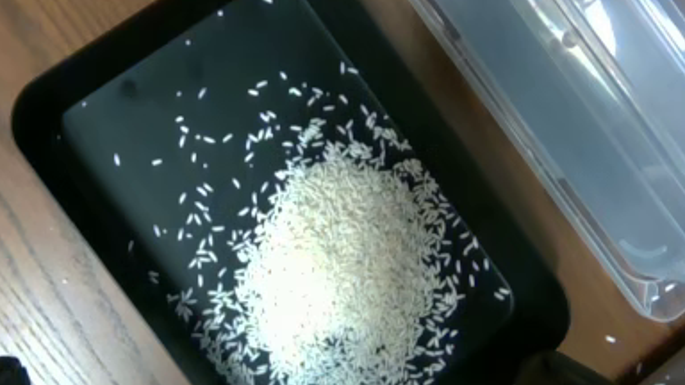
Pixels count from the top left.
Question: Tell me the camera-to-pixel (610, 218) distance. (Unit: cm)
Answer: Close to 35.7 cm.

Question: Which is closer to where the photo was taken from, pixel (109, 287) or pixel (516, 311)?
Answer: That's pixel (109, 287).

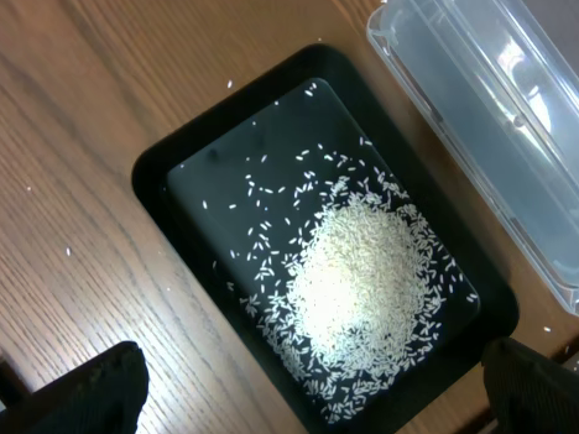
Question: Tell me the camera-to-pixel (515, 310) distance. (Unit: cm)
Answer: Close to 30.9 cm.

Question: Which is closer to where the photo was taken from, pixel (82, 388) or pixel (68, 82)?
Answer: That's pixel (82, 388).

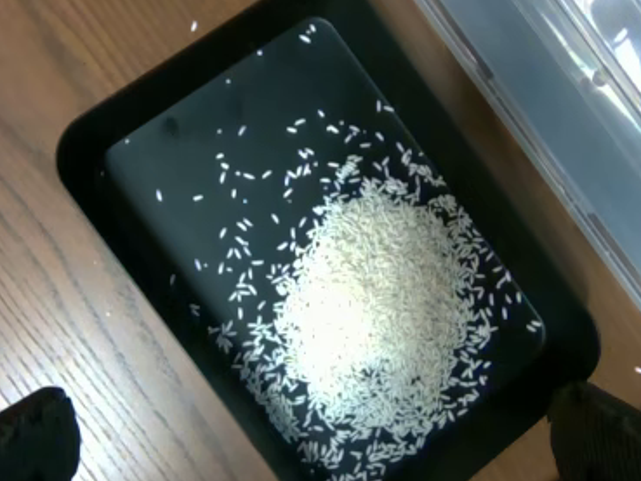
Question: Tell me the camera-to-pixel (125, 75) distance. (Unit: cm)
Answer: Close to 31.6 cm.

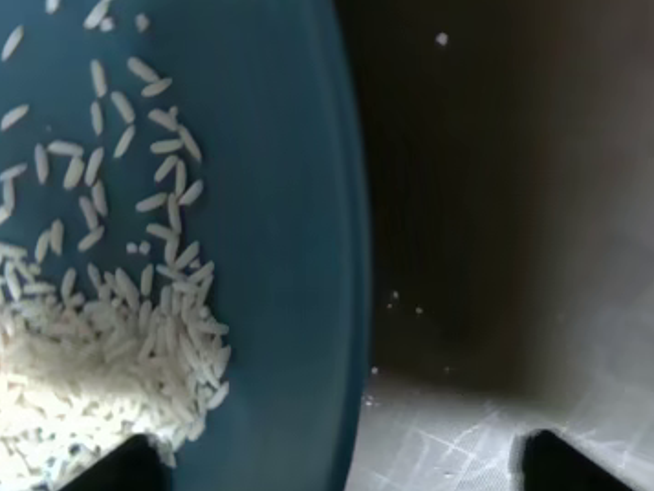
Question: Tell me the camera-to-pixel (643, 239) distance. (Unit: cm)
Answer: Close to 9.9 cm.

